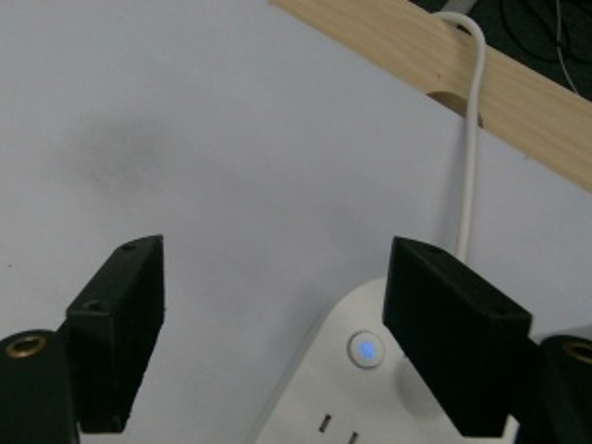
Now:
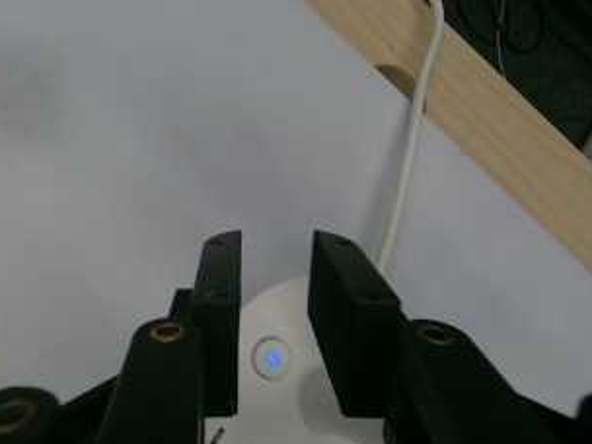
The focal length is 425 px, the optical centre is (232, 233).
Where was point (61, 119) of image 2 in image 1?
[163, 173]
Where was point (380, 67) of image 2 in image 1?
[432, 94]
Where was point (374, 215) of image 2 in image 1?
[446, 222]
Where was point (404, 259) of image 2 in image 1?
[483, 261]
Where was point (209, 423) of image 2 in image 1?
[316, 410]
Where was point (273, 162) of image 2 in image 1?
[343, 187]
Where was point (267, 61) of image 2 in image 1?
[327, 104]
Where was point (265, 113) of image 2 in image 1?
[331, 147]
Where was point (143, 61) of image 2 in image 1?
[223, 119]
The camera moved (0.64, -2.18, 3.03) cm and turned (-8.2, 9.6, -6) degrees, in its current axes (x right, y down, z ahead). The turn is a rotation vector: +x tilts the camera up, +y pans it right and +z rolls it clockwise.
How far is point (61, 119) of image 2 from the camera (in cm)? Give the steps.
Same point in image 1: (163, 173)
Lens distortion: small
Corrected for the turn = (163, 173) rotated by (8.2, -9.6, 6) degrees = (94, 94)
Parallax in x = 94 - 61 = 33 px
Pixels from centre = 94 - 232 = -138 px
Depth = (focal length · move right - pixels from centre · move ahead) / parallax = (425 · 0.64 - (-138) · 3.03) / 33 = (272 - (-418.14)) / 33 = 690.14 / 33 = 20.9 cm
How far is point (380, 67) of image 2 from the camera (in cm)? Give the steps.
Same point in image 1: (432, 94)
Lens distortion: small
Corrected for the turn = (432, 94) rotated by (8.2, -9.6, 6) degrees = (375, 53)
Parallax in y = 53 - 67 = -14 px
Pixels from centre = 53 - 233 = -180 px
Depth = (focal length · move down - pixels from centre · move ahead) / parallax = (425 · (-2.18) - (-180) · 3.03) / (-14) = (-926.5 - (-545.4)) / (-14) = -381.1 / (-14) = 27.2 cm
